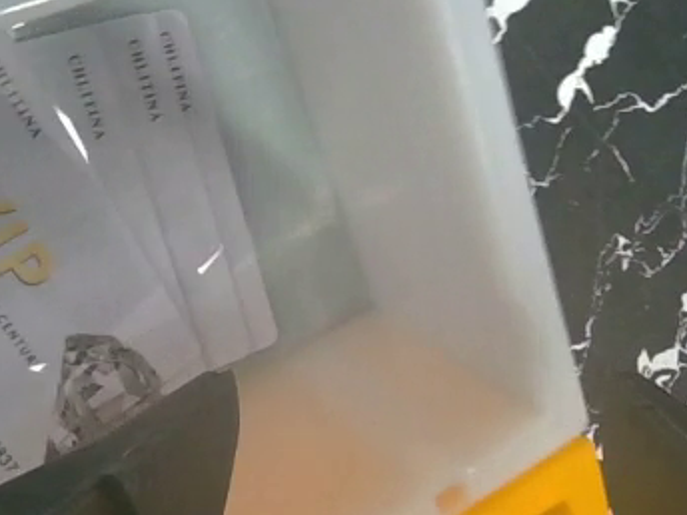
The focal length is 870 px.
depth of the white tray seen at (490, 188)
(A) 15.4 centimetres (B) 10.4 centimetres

(A)

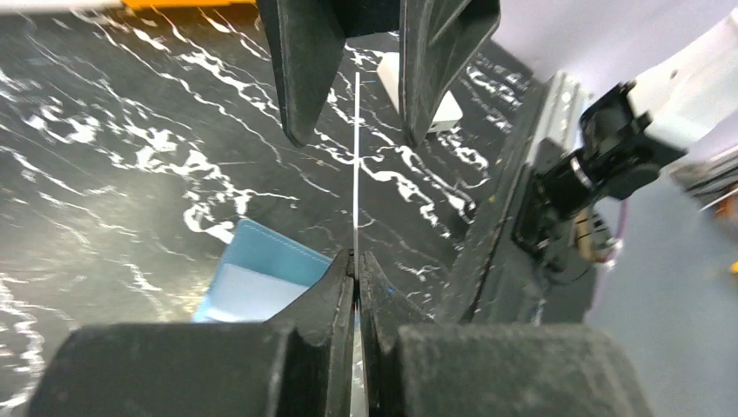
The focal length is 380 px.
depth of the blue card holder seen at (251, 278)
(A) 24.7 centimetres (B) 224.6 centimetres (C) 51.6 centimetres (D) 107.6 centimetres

(A)

